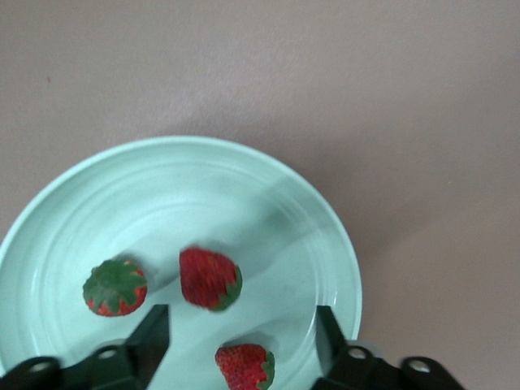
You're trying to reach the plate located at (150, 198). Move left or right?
left

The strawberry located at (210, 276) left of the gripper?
Yes.

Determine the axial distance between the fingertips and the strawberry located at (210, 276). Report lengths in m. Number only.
0.014

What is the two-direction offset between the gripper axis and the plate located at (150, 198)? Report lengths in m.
left by 0.053 and up by 0.061

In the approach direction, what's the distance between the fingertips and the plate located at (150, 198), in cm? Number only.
1.8

